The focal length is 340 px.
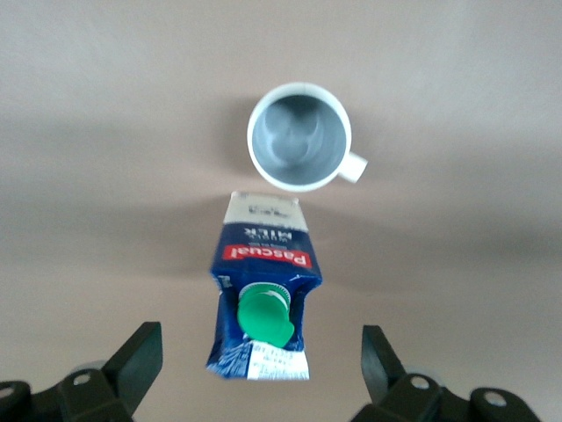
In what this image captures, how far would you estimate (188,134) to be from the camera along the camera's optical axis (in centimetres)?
35.9

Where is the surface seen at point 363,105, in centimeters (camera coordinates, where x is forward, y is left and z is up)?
(36.0, -8.4, 11.6)

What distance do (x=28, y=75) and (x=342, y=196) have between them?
1.129ft

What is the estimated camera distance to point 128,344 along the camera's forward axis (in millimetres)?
128

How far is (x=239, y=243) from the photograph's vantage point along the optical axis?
247 millimetres

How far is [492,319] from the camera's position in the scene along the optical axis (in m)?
0.45

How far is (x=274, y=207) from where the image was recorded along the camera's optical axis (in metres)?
0.34

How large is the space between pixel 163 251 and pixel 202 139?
13.9 centimetres

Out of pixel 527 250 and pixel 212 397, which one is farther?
pixel 212 397

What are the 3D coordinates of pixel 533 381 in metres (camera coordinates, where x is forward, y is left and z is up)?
(0.491, -0.363, -0.241)

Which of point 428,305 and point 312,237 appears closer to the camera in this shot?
point 312,237

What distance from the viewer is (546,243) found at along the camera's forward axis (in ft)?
1.39

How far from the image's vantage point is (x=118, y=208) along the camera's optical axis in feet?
1.24

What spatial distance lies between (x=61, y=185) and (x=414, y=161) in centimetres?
39.0

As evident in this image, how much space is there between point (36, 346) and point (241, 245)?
1.198 feet

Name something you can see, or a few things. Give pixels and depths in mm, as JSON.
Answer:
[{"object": "beige-grey cup", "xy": [299, 136], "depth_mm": 362}, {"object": "milk", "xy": [263, 299], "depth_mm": 197}]

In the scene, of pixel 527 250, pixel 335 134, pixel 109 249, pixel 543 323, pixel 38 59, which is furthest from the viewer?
pixel 543 323

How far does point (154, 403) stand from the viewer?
462 millimetres
